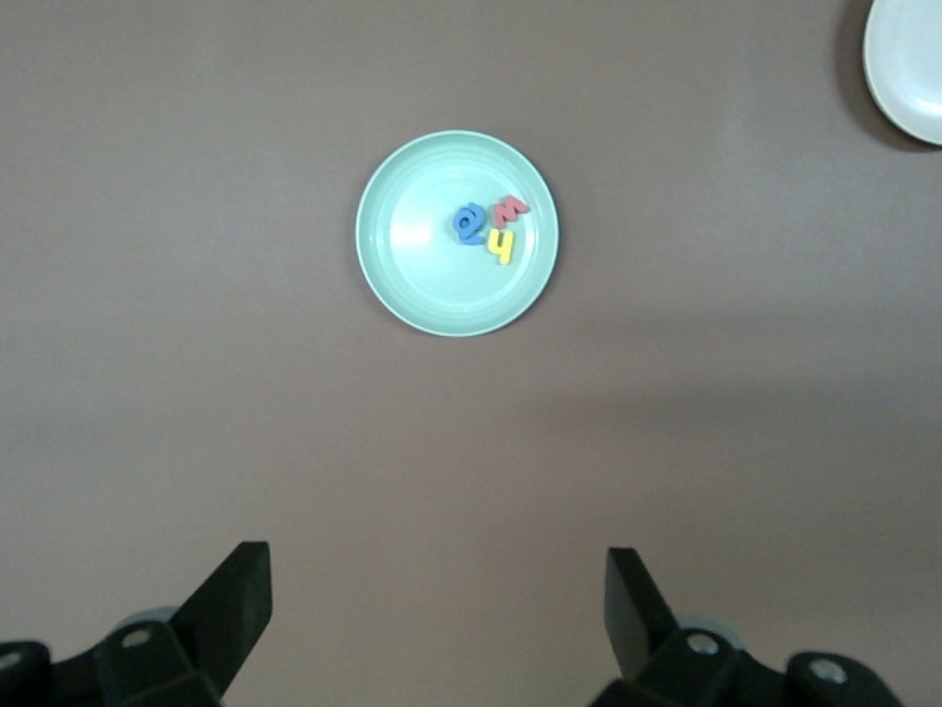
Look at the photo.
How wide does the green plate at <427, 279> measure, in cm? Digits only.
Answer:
20.0
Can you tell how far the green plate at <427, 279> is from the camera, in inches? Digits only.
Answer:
23.1
